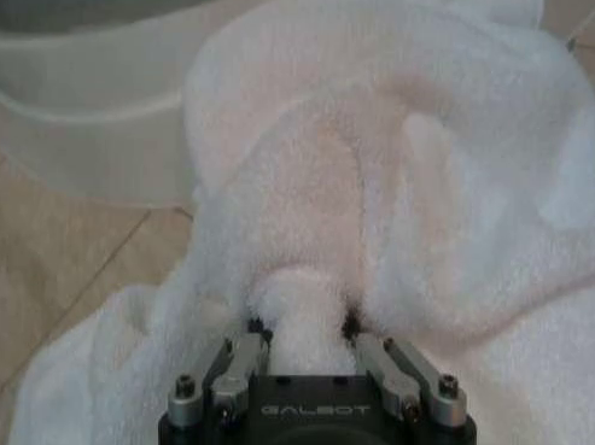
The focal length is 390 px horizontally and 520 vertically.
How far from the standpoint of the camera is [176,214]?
0.36 metres

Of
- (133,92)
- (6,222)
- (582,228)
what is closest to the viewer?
(582,228)

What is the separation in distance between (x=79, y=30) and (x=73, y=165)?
10.0 centimetres

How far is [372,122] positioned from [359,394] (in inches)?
3.81

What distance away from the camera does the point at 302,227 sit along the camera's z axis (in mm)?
182

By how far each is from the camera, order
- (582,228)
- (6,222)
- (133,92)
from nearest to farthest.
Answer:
(582,228) < (133,92) < (6,222)

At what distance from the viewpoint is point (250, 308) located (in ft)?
0.61

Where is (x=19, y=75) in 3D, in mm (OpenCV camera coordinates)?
(-233, -93, 316)

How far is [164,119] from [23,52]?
12.8 cm

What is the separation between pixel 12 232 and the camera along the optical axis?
16.25 inches

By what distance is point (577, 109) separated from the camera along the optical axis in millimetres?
185

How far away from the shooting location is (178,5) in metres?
0.27

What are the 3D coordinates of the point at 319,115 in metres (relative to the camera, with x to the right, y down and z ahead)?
(0.010, -0.038, 0.186)

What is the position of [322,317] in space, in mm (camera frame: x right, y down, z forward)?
(11, 30, 170)

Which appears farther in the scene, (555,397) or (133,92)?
(133,92)

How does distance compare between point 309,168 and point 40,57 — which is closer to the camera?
point 309,168

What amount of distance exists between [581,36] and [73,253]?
0.49 meters

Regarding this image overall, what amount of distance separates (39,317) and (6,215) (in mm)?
144

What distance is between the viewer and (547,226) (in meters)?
0.17

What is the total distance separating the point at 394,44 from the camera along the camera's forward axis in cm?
19.5

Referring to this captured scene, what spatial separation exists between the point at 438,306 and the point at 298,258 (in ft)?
0.20

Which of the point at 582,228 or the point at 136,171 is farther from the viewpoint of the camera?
the point at 136,171

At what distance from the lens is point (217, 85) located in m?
0.22
